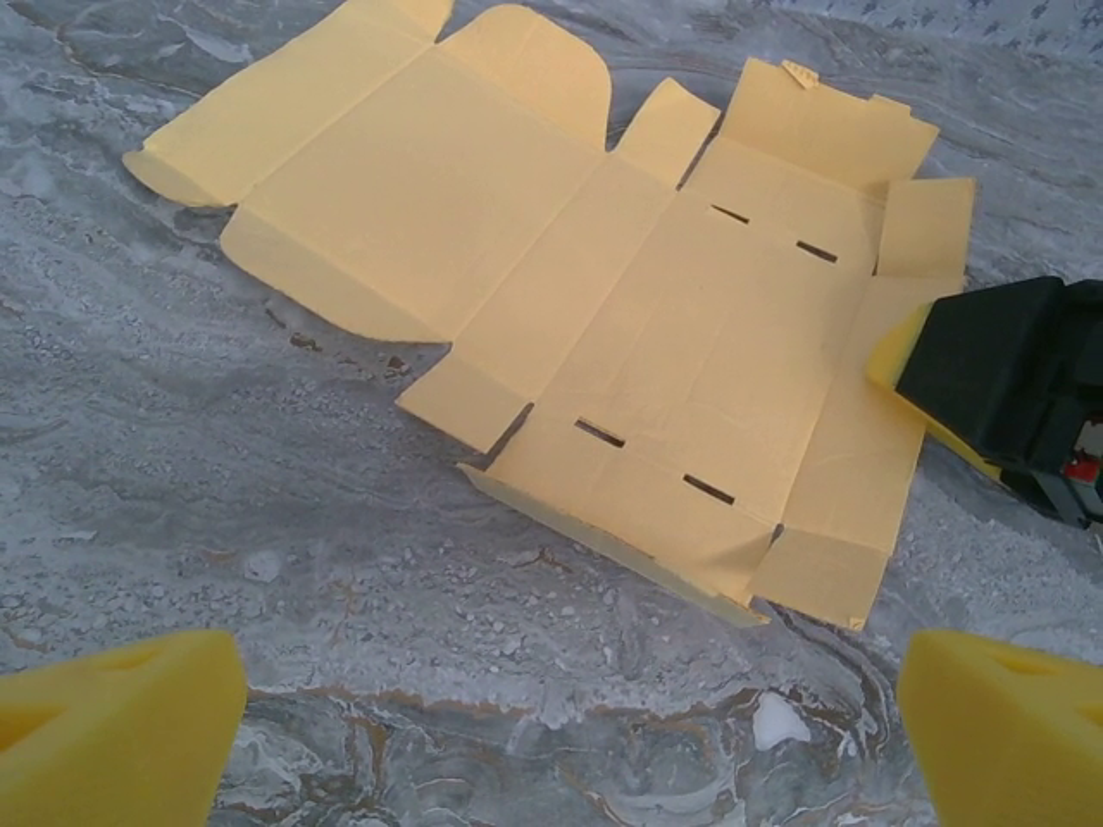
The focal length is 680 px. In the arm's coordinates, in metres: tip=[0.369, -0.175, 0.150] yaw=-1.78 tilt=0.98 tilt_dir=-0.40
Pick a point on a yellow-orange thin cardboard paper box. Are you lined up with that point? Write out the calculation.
Yellow-orange thin cardboard paper box: at (426, 190)
Where the gripper would land if it went straight down: (450, 734)
Error right in the picture ≈ -0.030 m
Error up in the picture ≈ 0.211 m
Picture right, in the arm's axes = (cos(yaw), sin(yaw)) = (cos(-1.78), sin(-1.78)) = (-0.208, -0.978)
Picture up, in the arm's axes = (-sin(yaw), cos(yaw)) = (0.978, -0.208)
Move = error right × picture right + error up × picture up = -0.030 × (-0.208, -0.978) + 0.211 × (0.978, -0.208) = (0.213, -0.015) m
Target = tip + move = (0.369, -0.175) + (0.213, -0.015) = (0.582, -0.190) m
Distance to move = √(0.213² + (-0.015)²) = 0.214 m
Lined up (within 0.02 m)? 0.214 ≥ 0.02, so no
